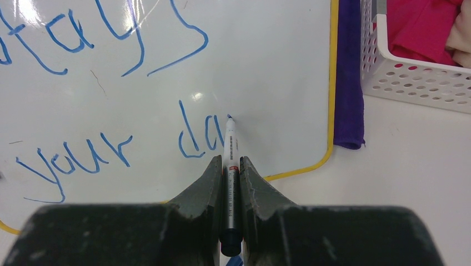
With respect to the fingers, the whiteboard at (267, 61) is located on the right.
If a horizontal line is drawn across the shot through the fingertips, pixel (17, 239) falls below it.
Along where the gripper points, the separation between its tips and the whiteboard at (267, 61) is 9.5 centimeters.
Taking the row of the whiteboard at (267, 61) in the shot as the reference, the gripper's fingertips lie below it.
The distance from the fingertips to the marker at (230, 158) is 1.2 centimeters.
